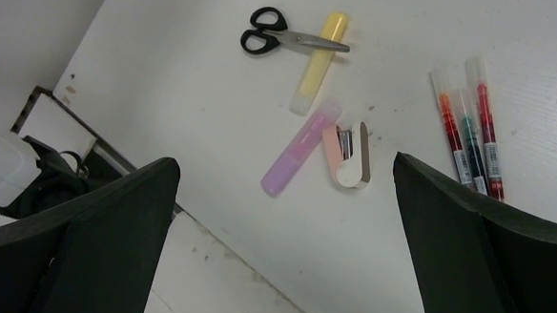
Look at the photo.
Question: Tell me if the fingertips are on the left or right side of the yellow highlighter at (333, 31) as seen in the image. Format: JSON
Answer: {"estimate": "left"}

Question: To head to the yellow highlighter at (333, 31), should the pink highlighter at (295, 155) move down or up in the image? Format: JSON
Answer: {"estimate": "up"}

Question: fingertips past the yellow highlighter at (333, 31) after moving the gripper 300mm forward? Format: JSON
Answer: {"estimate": true}

